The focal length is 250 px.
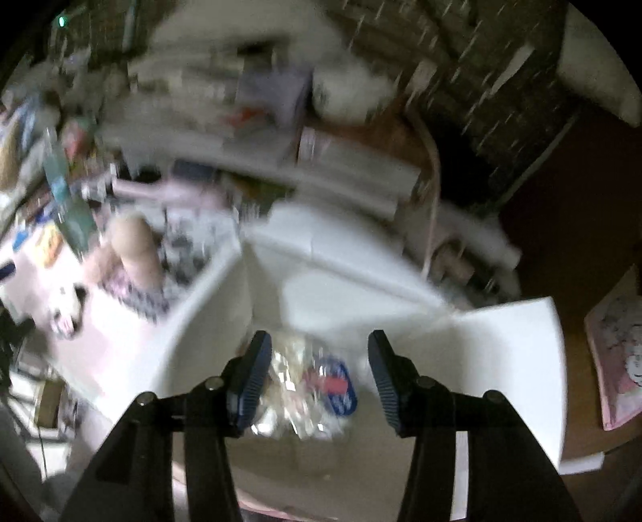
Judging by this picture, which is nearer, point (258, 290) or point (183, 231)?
point (258, 290)

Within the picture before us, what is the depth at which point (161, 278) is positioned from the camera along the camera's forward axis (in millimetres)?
232

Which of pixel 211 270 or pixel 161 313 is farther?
pixel 161 313

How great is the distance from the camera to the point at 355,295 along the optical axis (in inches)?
6.58

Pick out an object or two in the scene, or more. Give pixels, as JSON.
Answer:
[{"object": "crinkled clear plastic packet", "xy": [297, 382]}]

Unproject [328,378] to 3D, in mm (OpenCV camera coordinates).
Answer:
(7, 98, 213)

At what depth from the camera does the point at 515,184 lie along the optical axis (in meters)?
0.477

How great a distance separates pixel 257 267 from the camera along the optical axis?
0.165 m

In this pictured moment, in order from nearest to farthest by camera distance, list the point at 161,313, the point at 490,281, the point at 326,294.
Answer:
the point at 326,294
the point at 161,313
the point at 490,281

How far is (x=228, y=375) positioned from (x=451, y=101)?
2.037 ft

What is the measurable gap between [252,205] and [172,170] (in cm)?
14.0

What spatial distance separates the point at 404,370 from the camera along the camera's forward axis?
8.2cm

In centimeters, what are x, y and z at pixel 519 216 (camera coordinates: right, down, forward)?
(47.5, -13.3, 43.5)

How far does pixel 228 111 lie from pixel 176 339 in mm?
305

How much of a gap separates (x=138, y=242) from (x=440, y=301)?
24.2 cm

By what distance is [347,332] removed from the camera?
0.212m

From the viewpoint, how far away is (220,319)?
0.482 ft

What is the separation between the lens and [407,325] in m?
0.176
